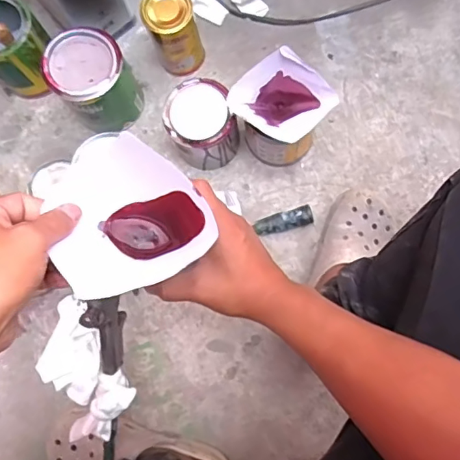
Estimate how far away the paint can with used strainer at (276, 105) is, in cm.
69.7
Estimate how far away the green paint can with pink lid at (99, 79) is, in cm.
74.3
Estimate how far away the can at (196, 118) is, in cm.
73.3
